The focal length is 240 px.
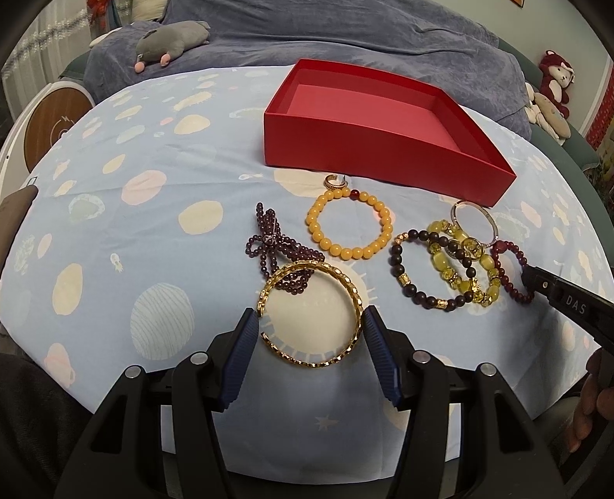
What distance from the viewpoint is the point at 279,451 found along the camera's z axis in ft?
0.286

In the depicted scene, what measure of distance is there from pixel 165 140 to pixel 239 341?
24.7cm

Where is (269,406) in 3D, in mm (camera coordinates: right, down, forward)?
(-19, 79, 101)

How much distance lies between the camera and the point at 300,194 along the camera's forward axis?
18.0 centimetres

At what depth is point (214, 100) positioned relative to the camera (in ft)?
0.908

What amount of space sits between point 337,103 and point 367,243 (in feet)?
0.762

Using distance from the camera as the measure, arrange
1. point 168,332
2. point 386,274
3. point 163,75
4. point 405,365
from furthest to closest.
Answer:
point 163,75 > point 386,274 > point 168,332 > point 405,365

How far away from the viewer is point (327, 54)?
686mm

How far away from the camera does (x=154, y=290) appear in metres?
0.128

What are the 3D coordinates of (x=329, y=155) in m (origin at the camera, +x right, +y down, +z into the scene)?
(0.018, -0.075, 0.182)

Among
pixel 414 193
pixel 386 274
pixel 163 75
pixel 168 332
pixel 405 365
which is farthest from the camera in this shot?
pixel 163 75

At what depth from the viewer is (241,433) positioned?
9.1 centimetres

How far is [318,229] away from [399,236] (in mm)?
58

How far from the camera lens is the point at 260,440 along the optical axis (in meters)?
0.090

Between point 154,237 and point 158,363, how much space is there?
0.090 m

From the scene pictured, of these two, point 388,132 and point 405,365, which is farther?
point 388,132

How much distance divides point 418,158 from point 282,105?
0.147 m

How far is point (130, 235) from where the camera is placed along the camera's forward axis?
148 millimetres

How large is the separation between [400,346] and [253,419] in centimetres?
8.1

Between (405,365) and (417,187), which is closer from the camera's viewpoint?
(405,365)

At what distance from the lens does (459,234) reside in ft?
0.555

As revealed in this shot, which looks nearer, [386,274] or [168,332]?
[168,332]

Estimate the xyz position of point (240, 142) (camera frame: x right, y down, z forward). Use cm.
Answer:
(-6.6, -10.7, 21.5)
